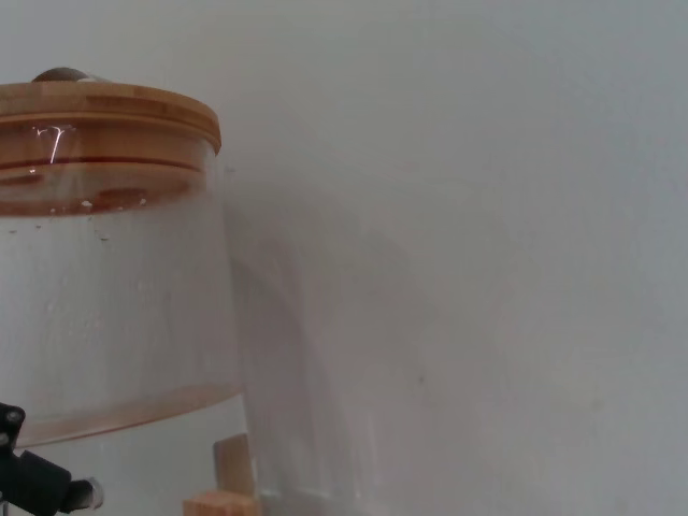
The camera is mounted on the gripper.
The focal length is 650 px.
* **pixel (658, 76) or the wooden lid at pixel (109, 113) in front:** wooden lid at pixel (109, 113)
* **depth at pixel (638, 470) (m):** 0.343
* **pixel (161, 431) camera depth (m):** 0.290
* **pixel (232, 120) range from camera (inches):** 16.5
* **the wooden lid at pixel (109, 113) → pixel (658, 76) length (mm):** 267
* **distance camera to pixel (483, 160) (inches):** 14.4
